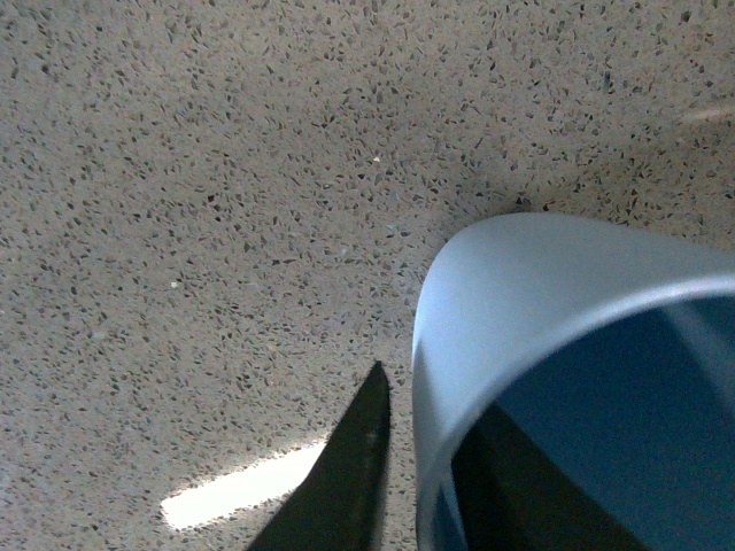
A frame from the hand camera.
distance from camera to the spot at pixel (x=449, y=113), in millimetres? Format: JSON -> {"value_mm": 159}
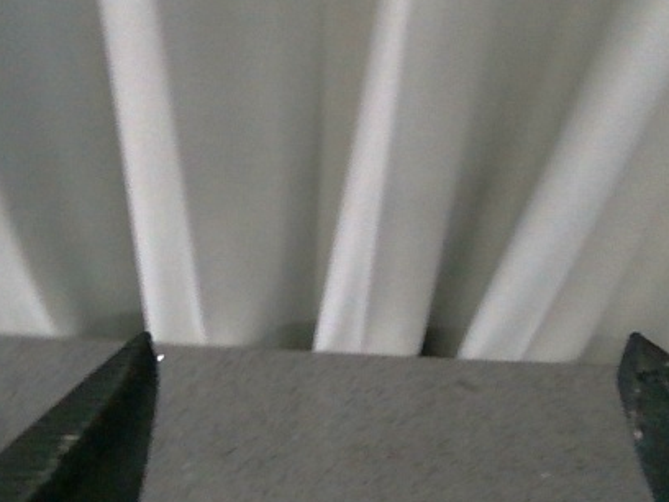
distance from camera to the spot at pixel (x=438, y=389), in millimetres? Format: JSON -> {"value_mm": 535}
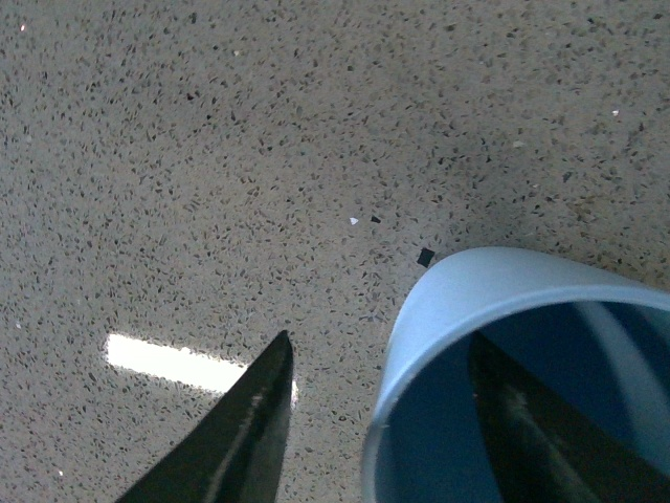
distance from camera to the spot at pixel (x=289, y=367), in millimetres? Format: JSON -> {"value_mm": 96}
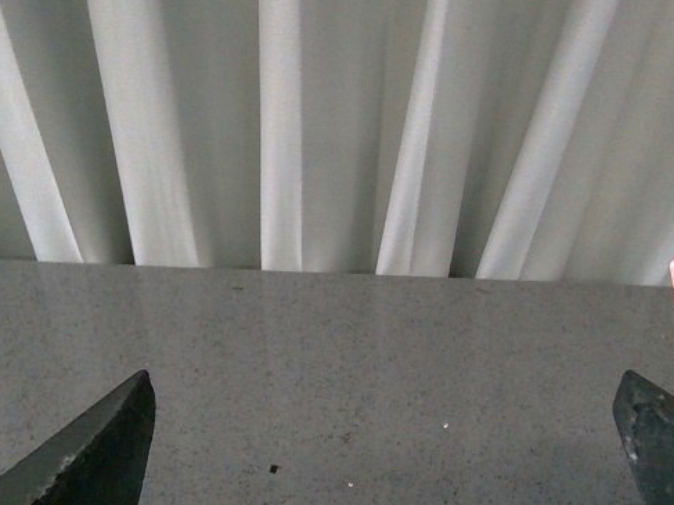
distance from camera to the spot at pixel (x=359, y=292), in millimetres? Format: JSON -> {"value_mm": 624}
